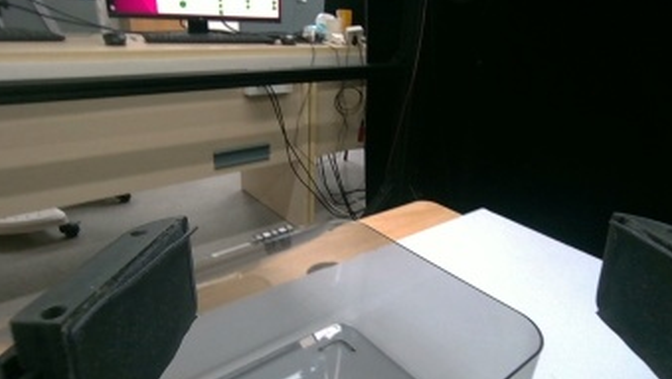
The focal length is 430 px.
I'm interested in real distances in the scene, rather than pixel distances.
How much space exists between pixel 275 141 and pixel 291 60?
0.288 meters

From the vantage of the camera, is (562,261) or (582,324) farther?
(562,261)

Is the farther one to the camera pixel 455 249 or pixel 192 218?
pixel 192 218

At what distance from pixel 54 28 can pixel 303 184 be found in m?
1.141

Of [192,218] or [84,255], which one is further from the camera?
[192,218]

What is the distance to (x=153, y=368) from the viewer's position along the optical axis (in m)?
0.076

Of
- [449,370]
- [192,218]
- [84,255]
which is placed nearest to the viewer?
[449,370]

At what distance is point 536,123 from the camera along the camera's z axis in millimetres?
1267

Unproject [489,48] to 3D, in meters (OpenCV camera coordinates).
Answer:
(0.486, -0.447, 1.353)

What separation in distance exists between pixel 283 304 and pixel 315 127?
134.4 centimetres

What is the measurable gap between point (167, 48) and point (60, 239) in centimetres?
96.3

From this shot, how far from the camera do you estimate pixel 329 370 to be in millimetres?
310

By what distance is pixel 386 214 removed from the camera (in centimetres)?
60.7

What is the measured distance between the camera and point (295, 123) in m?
1.569

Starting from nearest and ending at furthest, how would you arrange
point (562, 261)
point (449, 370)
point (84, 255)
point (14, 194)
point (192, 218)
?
point (449, 370) → point (562, 261) → point (14, 194) → point (84, 255) → point (192, 218)

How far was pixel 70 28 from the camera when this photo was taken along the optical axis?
1700 mm

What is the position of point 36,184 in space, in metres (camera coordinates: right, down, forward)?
(-0.813, -0.013, 1.181)

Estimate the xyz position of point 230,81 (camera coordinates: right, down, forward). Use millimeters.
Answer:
(-254, -259, 1048)

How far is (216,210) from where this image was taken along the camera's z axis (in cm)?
197.6

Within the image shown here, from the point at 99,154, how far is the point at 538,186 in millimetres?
1307

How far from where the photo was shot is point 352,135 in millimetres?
1747

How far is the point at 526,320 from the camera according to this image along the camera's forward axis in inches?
8.62

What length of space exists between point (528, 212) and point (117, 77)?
1.197m
